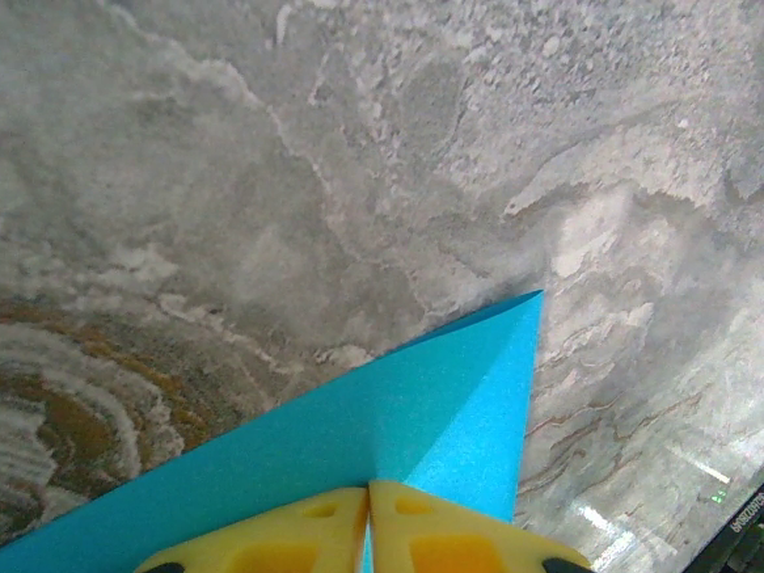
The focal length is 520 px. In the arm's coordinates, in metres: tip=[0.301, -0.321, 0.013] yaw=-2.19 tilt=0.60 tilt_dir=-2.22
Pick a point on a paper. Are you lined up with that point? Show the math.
Paper: pixel (430, 418)
Spot straight below the gripper: (358, 509)
Error right in the image ≈ 0.015 m
Error up in the image ≈ 0.015 m
Image right, in the arm's axes = (cos(yaw), sin(yaw)) = (cos(-2.19), sin(-2.19)) = (-0.580, -0.814)
Image up, in the arm's axes = (-sin(yaw), cos(yaw)) = (0.814, -0.580)
Move = error right × image right + error up × image up = 0.015 × (-0.580, -0.814) + 0.015 × (0.814, -0.580) = (0.004, -0.021) m
New position = tip + move = (0.301, -0.321) + (0.004, -0.021) = (0.305, -0.342) m
Length of the move = √(0.004² + (-0.021)²) = 0.021 m
Lined up (within 0.02 m)? 0.021 ≥ 0.02, so no
